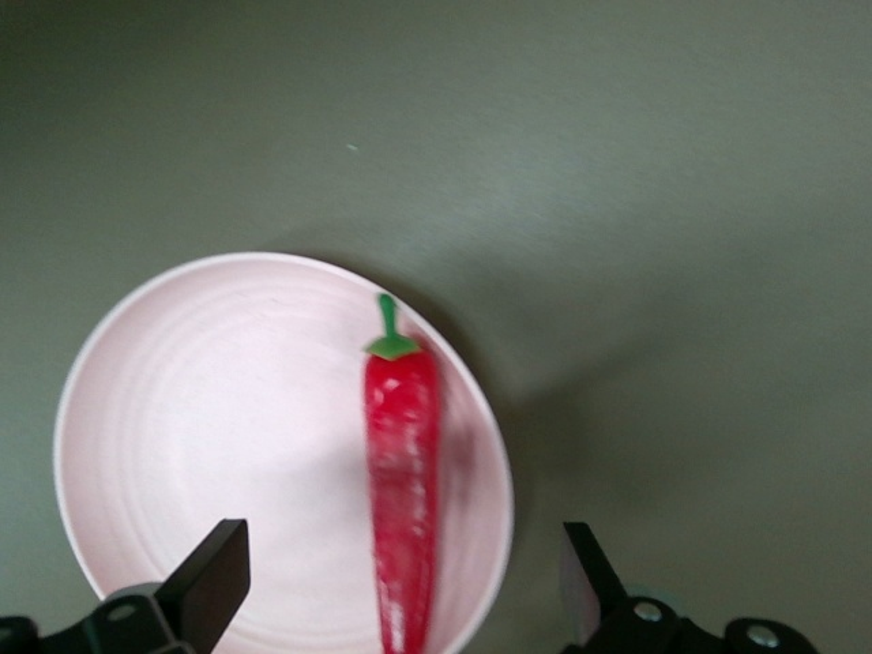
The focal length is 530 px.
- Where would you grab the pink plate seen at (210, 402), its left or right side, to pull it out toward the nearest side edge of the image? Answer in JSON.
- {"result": "left"}
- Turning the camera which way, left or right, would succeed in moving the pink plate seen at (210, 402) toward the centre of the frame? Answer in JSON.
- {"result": "left"}
